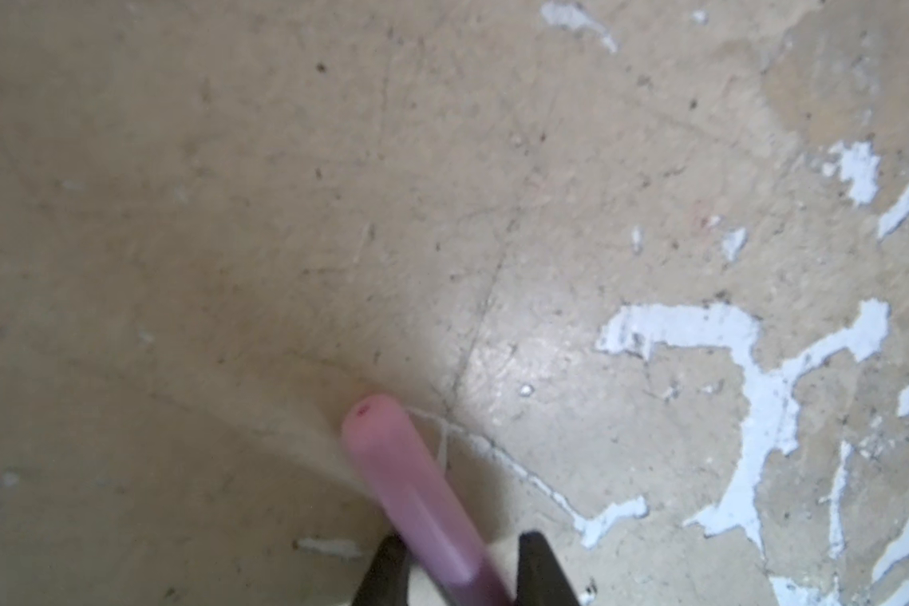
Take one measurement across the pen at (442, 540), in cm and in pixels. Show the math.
True size ≈ 1.1 cm
Opposite edges: (415, 556), (473, 524)
Apparent size = √((473 − 415)² + (556 − 524)²) = 66 px
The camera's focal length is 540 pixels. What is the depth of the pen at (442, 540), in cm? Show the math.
Depth = focal length × true size / apparent size = 540 × 1.1 / 66 = 9.0 cm
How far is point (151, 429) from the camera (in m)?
0.077
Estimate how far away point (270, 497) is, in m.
0.085
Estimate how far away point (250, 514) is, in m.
0.085
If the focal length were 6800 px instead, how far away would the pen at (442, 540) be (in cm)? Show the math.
Depth = focal length × true size / apparent size = 6800 × 1.1 / 66 = 113.3 cm
